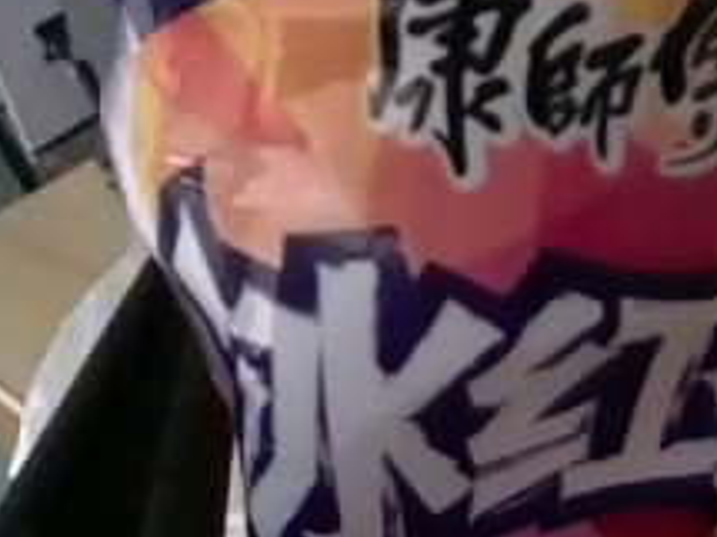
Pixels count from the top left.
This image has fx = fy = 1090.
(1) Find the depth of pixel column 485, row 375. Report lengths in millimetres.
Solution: 71 mm
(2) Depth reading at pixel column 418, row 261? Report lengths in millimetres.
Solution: 68 mm
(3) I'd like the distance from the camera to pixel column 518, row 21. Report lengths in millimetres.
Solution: 60 mm
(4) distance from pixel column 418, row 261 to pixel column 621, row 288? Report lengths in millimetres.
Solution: 13 mm
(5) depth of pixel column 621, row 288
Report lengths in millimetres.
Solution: 69 mm
